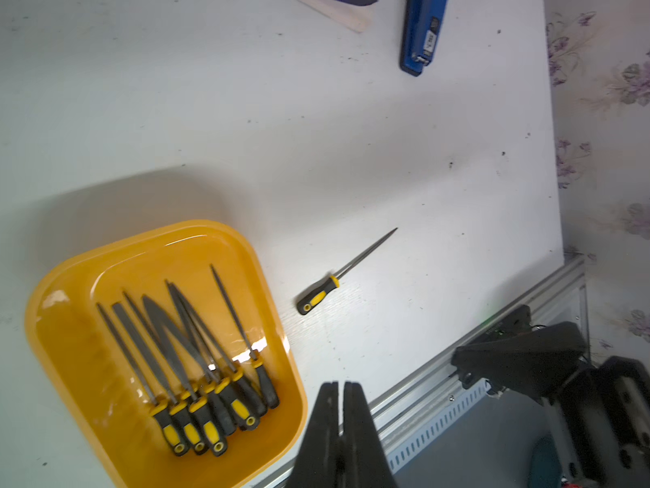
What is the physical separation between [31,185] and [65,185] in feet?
0.073

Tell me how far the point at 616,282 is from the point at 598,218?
0.143 m

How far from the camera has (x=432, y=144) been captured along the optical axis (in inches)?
15.78

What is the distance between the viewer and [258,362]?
1.078ft

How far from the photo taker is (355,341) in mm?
390

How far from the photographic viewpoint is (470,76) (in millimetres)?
413

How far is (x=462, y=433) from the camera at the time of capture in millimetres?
500

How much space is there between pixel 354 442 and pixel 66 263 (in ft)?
0.810

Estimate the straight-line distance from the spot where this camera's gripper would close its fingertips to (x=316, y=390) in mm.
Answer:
313

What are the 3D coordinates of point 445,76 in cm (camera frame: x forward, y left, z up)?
(39.6, -18.1, 23.6)

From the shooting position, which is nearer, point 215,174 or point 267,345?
point 215,174

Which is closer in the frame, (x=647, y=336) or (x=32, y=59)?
(x=32, y=59)

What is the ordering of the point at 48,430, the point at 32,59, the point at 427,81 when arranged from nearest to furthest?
the point at 32,59, the point at 48,430, the point at 427,81

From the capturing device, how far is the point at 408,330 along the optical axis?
0.425 metres

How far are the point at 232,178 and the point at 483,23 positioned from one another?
450 millimetres

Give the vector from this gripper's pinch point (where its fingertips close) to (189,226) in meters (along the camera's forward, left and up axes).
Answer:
(0.147, 0.122, 0.064)

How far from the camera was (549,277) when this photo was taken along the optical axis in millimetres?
554

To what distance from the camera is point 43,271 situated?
0.261 metres

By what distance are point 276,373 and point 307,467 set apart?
0.297 m

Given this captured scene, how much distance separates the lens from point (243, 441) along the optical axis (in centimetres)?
31.7

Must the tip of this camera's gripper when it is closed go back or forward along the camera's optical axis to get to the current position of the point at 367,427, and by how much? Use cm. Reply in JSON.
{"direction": "back", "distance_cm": 2.4}

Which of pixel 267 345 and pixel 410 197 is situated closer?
pixel 267 345

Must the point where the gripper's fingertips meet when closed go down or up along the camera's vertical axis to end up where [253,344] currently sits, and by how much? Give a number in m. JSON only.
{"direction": "down", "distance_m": 0.062}

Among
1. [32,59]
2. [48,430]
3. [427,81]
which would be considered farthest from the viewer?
[427,81]

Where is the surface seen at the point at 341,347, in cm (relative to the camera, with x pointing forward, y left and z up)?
(38.2, -2.3, -13.5)

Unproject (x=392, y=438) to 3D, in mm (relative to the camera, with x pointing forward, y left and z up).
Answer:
(437, -110, -293)

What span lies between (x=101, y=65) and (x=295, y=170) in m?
0.191
